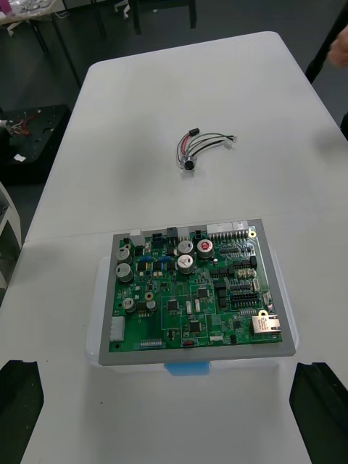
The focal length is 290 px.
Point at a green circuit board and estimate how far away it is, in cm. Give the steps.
Location: (232, 293)
Edges: (114, 291), (268, 283)
Size in the image = √((268 − 114)² + (291 − 283)²) = 154 px
Actual size ≈ 16.9 cm
Depth = focal length × actual size / size in the image = 290 × 16.9 / 154 = 31.8 cm
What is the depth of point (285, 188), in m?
0.57
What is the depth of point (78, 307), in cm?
48.2
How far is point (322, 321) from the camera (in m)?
0.41
